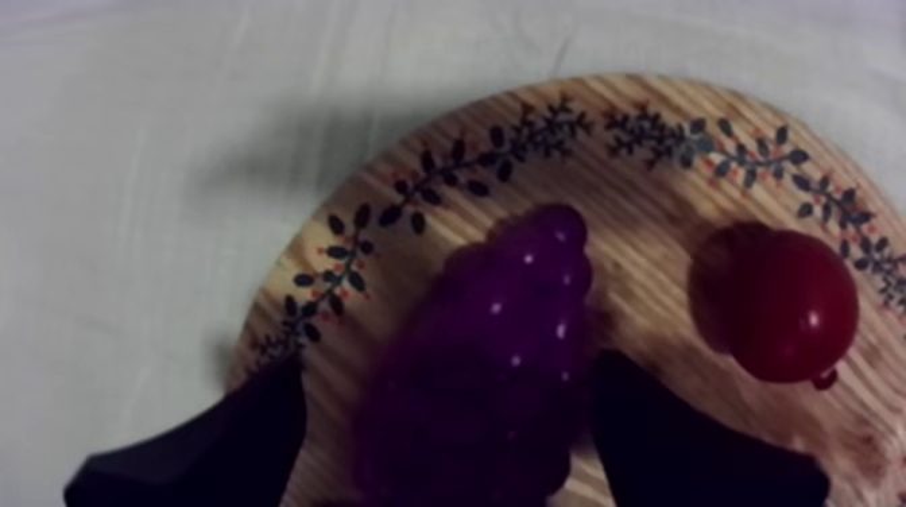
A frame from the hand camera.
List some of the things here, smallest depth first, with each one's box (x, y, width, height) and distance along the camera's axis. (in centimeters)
- red toy tomato: [723, 229, 136, 159]; 12.5 cm
- purple grape bunch: [355, 205, 238, 302]; 12.9 cm
- round wooden plate: [233, 76, 673, 431]; 16.6 cm

